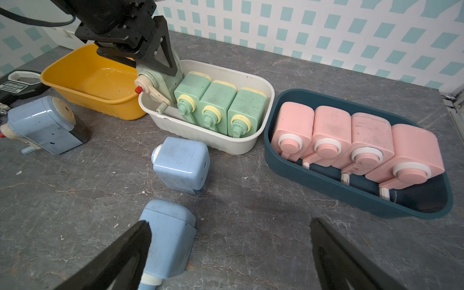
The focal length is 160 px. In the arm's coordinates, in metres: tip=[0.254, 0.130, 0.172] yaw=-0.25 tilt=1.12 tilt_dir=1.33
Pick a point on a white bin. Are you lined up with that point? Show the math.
White bin: pixel (170, 122)
Going straight down, the gripper lands at: (229, 257)
Gap right in the image ≈ -0.107 m
Gap up in the image ≈ 0.180 m
Image right, in the arm's axes = (cos(yaw), sin(yaw)) = (cos(-0.25), sin(-0.25)) = (0.969, -0.247)
Image up, in the arm's axes = (-sin(yaw), cos(yaw)) = (0.247, 0.969)
Move = gap right × image right + gap up × image up = -0.107 × (0.969, -0.247) + 0.180 × (0.247, 0.969) = (-0.059, 0.201) m
Goal = tip + move = (0.254, 0.130) + (-0.059, 0.201) = (0.195, 0.331) m
Distance to move = √((-0.059)² + 0.201²) = 0.209 m
Lined up (within 0.02 m)? 0.209 ≥ 0.02, so no
